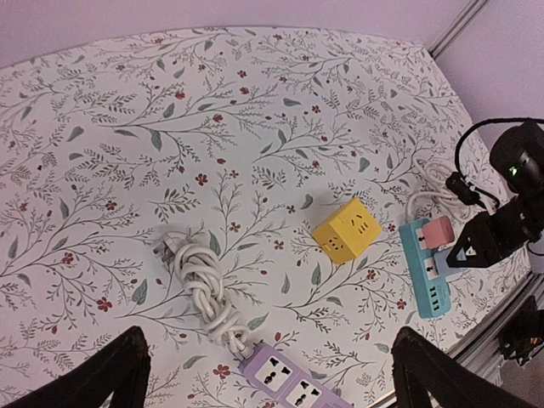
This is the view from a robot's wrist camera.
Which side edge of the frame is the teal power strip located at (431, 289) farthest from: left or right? left
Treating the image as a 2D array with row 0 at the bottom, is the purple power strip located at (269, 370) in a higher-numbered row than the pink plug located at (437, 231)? no
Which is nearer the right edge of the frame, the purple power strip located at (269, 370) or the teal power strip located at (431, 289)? the teal power strip
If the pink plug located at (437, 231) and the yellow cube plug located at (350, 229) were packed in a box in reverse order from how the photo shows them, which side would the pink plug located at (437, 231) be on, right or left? left
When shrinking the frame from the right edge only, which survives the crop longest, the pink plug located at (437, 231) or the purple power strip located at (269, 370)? the purple power strip
